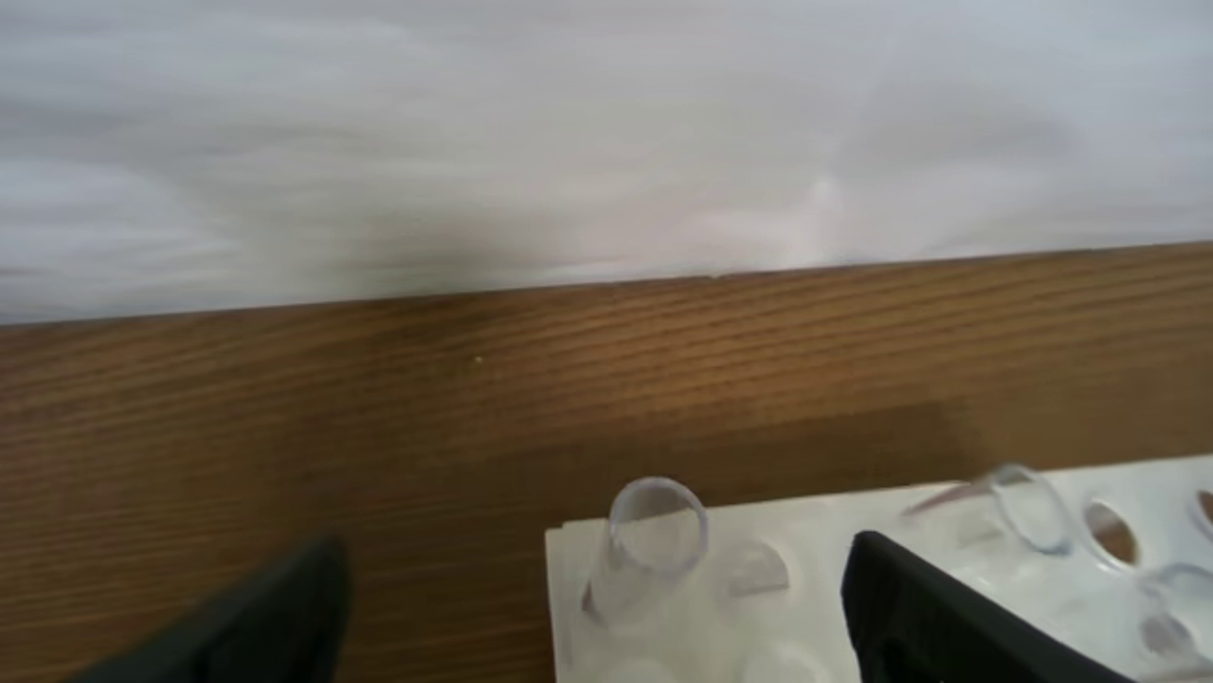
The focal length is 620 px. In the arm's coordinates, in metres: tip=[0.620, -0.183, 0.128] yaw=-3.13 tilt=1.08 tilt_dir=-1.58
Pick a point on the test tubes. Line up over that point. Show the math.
Test tubes: pixel (641, 547)
Where the gripper would land: (586, 625)
Gap right in the image ≈ 0.012 m
Gap up in the image ≈ 0.018 m
Image right, in the arm's axes = (cos(yaw), sin(yaw)) = (cos(-3.13), sin(-3.13)) = (-1.000, -0.012)
Image up, in the arm's axes = (-sin(yaw), cos(yaw)) = (0.012, -1.000)
Move = gap right * image right + gap up * image up = 0.012 * (-1.000, -0.012) + 0.018 * (0.012, -1.000) = (-0.012, -0.018) m
Target = tip + move = (0.620, -0.183) + (-0.012, -0.018) = (0.608, -0.201) m
Distance to move = sqrt((-0.012)^2 + (-0.018)^2) = 0.022 m
Lined up before moving (within 0.02 m)? 0.022 >= 0.02, so no
